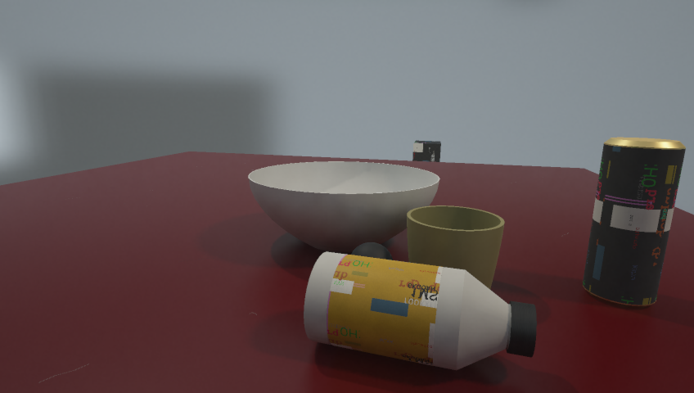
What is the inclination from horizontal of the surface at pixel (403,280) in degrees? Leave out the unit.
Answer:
28
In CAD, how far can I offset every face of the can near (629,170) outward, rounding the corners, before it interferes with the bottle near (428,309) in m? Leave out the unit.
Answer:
0.127
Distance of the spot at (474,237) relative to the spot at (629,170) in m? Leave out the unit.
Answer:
0.128
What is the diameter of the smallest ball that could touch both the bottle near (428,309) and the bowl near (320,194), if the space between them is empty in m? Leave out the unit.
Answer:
0.080
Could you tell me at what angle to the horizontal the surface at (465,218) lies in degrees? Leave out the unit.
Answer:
86
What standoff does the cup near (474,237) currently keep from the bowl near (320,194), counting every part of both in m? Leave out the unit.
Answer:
0.012
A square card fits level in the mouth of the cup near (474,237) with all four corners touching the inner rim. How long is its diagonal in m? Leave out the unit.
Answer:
0.075
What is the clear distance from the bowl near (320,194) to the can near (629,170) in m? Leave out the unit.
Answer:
0.141
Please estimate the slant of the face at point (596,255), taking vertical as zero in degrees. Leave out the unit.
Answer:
0
